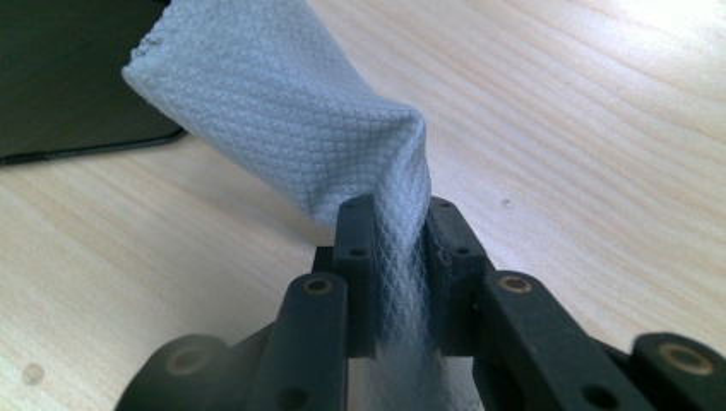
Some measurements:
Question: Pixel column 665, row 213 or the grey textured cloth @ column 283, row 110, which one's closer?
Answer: Should be the grey textured cloth @ column 283, row 110.

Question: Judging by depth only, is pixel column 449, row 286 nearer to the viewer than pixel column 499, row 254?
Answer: yes

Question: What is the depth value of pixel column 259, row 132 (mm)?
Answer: Depth: 91 mm.

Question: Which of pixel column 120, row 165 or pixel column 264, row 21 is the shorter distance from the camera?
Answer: Pixel column 264, row 21 is nearer.

